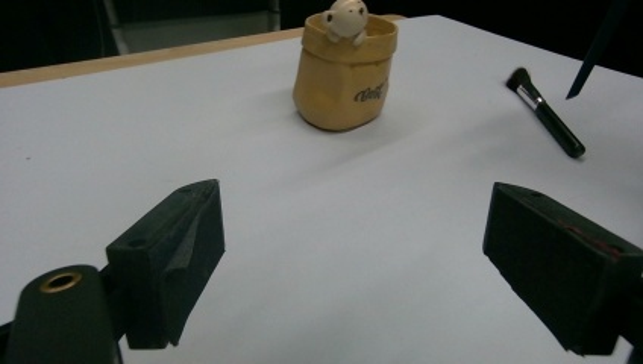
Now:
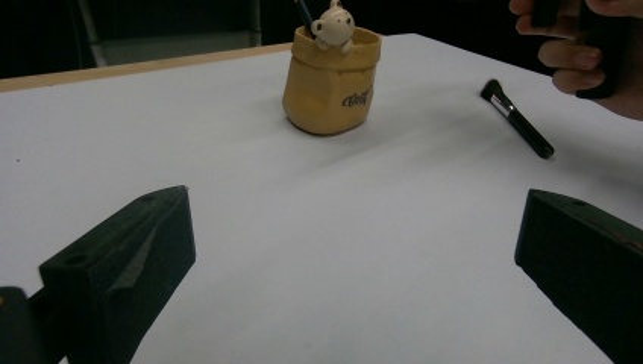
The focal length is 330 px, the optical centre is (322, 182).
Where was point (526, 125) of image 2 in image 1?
[555, 120]
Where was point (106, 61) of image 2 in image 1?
[128, 46]
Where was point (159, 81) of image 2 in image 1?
[170, 71]
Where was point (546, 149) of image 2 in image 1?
[576, 147]
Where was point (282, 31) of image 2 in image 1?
[302, 10]
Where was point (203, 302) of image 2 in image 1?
[202, 314]
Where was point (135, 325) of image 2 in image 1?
on the gripper
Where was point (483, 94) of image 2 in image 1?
[509, 84]
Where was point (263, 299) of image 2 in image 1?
[262, 312]
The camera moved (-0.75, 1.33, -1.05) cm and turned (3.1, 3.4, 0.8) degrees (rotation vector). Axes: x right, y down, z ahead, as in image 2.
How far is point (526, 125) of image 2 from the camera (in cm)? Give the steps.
Same point in image 1: (555, 120)
Lens distortion: small
Without the rotation = (555, 120) rotated by (-3.1, -3.4, -0.8) degrees = (524, 137)
Shift in y = 137 - 125 = 12 px
Pixels from centre = 137 - 182 = -45 px
Depth = (focal length * move down - pixels from centre * move ahead) / shift = (330 * 1.33 - (-45) * (-1.05)) / 12 = (438.9 - 47.25) / 12 = 391.65 / 12 = 32.6 cm
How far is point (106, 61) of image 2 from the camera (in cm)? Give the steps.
Same point in image 1: (128, 46)
Lens distortion: small
Without the rotation = (128, 46) rotated by (-3.1, -3.4, -0.8) degrees = (103, 65)
Shift in y = 65 - 61 = 4 px, too small to triangulate
Estimated depth: about 142.6 cm
